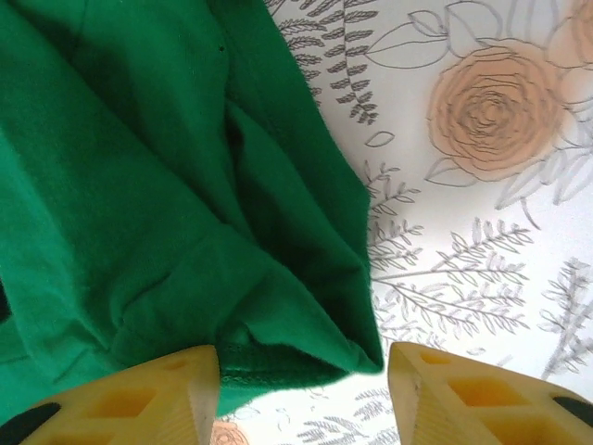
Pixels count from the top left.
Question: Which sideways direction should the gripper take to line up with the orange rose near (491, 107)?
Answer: right

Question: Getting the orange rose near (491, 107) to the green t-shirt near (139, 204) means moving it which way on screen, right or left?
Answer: left

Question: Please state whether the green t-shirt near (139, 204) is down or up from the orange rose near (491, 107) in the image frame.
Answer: down

